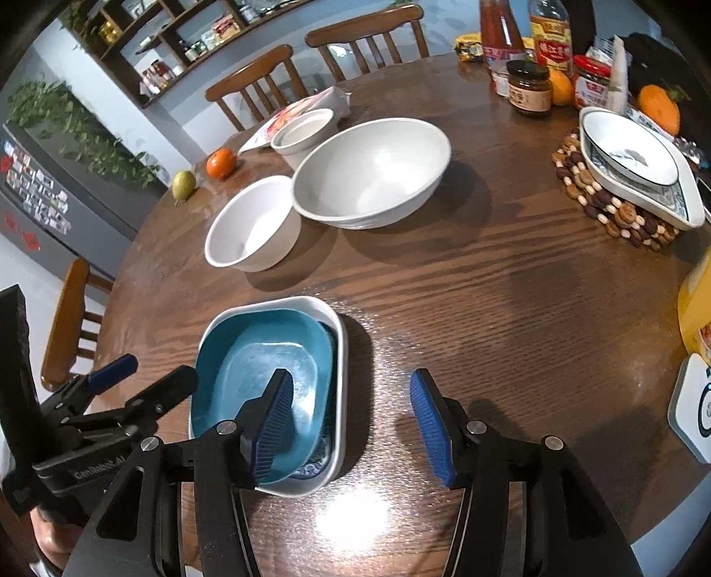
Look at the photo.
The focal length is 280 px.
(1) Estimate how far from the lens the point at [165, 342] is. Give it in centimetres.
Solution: 29.8 centimetres.
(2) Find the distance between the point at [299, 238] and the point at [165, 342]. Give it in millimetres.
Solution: 231 millimetres.
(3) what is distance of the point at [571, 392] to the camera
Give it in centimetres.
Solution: 12.7 centimetres.
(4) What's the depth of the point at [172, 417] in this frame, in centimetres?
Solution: 23.4 centimetres.
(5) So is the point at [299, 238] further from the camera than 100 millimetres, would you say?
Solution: Yes.
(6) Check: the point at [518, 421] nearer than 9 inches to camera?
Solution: Yes.
